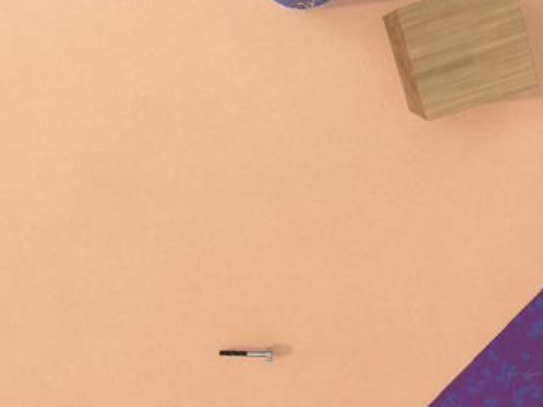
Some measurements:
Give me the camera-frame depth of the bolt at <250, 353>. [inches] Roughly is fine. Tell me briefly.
I'd estimate 11 inches.
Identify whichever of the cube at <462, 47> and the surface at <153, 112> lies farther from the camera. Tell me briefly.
Farther: the surface at <153, 112>
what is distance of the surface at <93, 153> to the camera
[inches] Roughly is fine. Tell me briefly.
I'd say 11 inches.
